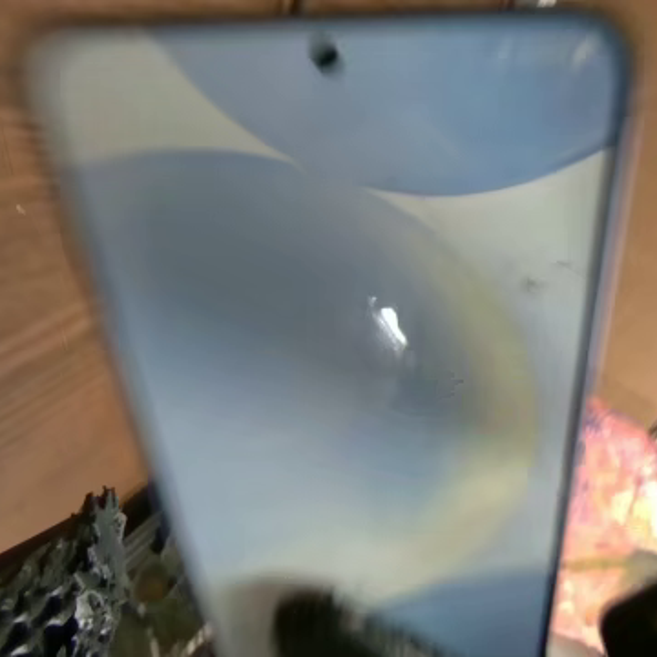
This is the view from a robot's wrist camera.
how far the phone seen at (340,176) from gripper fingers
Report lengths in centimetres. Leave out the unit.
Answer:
5.8
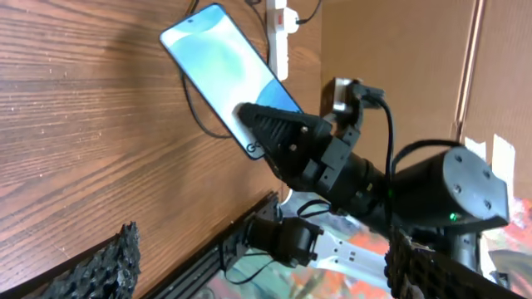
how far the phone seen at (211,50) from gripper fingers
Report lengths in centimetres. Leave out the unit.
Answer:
22.7
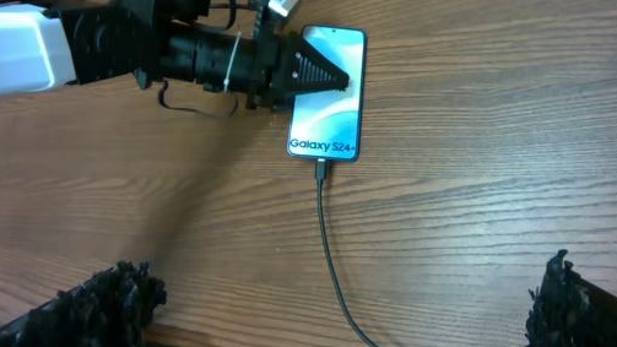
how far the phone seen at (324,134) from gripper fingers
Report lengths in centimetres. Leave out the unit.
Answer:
34.8
